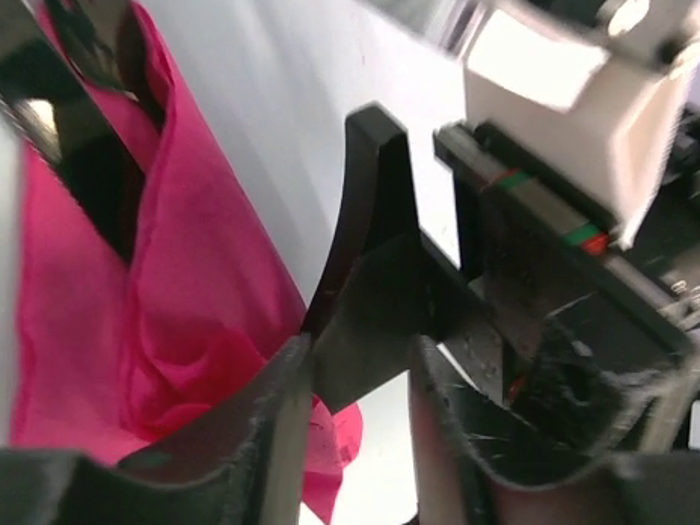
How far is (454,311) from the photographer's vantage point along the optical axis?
0.188 meters

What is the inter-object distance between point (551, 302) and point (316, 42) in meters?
0.152

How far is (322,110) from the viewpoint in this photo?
0.241 m

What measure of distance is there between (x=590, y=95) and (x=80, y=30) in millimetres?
120

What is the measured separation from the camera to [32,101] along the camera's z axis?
0.450 ft

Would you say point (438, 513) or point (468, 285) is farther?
point (468, 285)

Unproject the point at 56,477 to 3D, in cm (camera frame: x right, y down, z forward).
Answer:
(-1.7, 1.2, 3.4)

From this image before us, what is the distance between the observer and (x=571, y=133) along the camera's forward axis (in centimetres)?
12.4

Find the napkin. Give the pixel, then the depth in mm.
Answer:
(202, 303), 184 mm

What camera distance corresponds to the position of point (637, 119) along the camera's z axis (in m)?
0.112

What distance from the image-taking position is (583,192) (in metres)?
0.130

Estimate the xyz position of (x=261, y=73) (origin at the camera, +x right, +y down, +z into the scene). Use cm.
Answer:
(-3.1, -6.6, 20.8)

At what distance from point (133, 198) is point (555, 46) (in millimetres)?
114

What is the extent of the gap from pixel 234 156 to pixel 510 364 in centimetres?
11.0

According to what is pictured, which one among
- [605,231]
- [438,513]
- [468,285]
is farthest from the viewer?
[468,285]

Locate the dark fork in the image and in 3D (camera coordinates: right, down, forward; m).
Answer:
(86, 2), at (-0.064, -0.064, 0.146)

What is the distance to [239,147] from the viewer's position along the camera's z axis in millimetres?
199

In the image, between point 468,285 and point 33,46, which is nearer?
point 33,46

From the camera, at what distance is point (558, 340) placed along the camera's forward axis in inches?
4.62
